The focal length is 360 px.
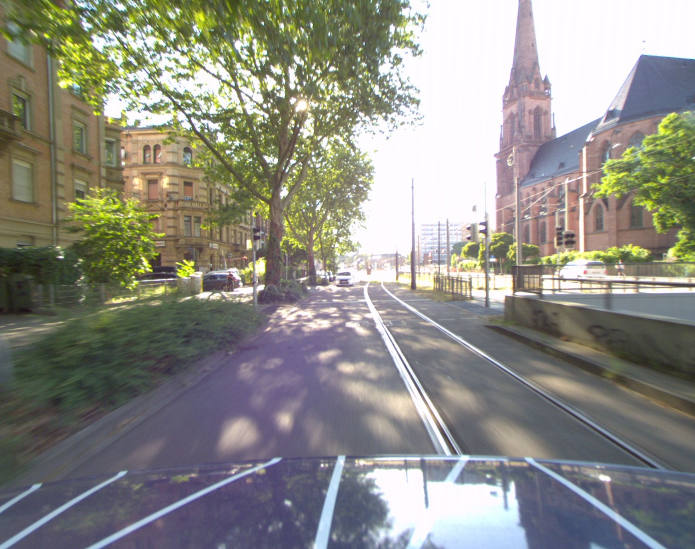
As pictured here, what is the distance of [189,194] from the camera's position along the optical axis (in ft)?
127

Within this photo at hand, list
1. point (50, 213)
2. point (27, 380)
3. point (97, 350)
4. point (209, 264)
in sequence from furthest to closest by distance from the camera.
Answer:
1. point (209, 264)
2. point (50, 213)
3. point (97, 350)
4. point (27, 380)

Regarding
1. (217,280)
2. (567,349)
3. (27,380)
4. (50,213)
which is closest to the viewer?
(27,380)

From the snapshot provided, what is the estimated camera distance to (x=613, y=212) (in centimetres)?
5020

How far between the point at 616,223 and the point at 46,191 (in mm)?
60996

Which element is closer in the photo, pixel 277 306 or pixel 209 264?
pixel 277 306

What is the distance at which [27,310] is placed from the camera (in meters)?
12.3

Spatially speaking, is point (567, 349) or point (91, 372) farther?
point (567, 349)

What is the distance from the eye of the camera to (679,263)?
126 ft

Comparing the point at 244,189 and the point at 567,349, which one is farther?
the point at 244,189

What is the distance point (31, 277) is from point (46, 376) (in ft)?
37.5

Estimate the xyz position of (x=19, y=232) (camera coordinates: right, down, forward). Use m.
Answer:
(-15.82, -2.01, 17.37)

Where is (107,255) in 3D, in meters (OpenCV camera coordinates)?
(-10.26, -0.81, 15.51)

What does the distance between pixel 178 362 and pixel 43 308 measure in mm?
10993

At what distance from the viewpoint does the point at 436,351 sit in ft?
28.3

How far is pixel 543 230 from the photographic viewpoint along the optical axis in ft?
259

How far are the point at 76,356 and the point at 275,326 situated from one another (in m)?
6.83

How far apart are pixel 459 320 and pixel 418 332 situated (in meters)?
2.75

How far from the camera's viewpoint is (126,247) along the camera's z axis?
15.6 metres

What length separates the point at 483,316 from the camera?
13.2 metres

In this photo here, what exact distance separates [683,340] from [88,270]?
1989 centimetres

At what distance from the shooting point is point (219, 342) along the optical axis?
6.63m

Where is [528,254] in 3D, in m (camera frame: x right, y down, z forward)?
(30.80, -3.33, 62.14)
